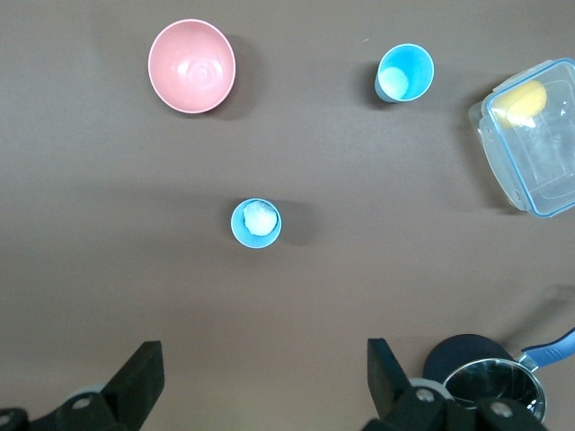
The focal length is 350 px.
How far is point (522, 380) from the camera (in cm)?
57.0
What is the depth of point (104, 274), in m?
0.647
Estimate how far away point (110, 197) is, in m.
0.619
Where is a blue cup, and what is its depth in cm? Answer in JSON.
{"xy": [406, 69], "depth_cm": 53.6}
